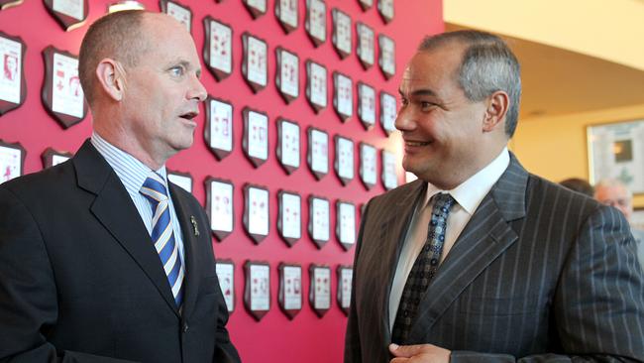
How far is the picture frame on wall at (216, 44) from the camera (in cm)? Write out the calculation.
Edges: (218, 20), (218, 80)
True span ≈ 23.6 cm
Apparent span = 80 − 20 = 60 px
Focal length ≈ 860 px
Distance from the camera = focal length × true span ÷ apparent span = 860 × 23.6 ÷ 60 = 338.3 cm
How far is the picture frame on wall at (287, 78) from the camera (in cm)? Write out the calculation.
Edges: (287, 50), (287, 102)
True span ≈ 23.0 cm
Apparent span = 102 − 50 = 52 px
Distance from the camera = focal length × true span ÷ apparent span = 860 × 23.0 ÷ 52 = 380.4 cm
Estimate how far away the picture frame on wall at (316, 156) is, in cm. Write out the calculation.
Edges: (318, 128), (318, 180)
True span ≈ 23.4 cm
Apparent span = 180 − 128 = 52 px
Distance from the camera = focal length × true span ÷ apparent span = 860 × 23.4 ÷ 52 = 387.0 cm
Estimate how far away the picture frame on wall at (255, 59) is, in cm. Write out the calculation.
Edges: (255, 36), (255, 92)
True span ≈ 23.4 cm
Apparent span = 92 − 36 = 56 px
Distance from the camera = focal length × true span ÷ apparent span = 860 × 23.4 ÷ 56 = 359.4 cm
